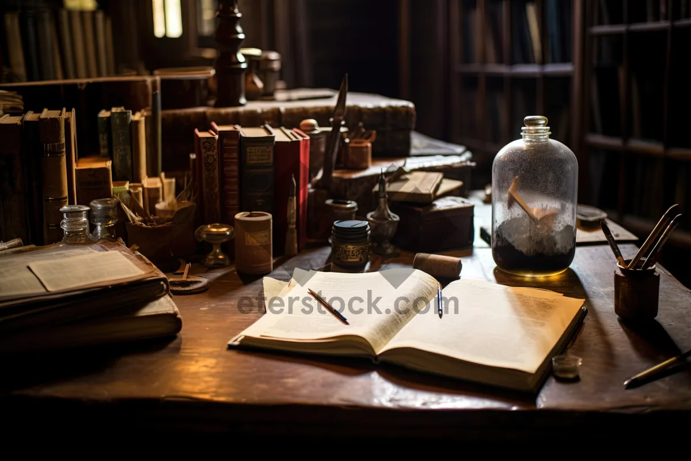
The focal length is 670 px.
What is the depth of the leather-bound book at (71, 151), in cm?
163.1
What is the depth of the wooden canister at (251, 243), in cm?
159.8
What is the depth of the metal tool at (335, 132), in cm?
197.4
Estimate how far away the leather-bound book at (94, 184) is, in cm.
166.5
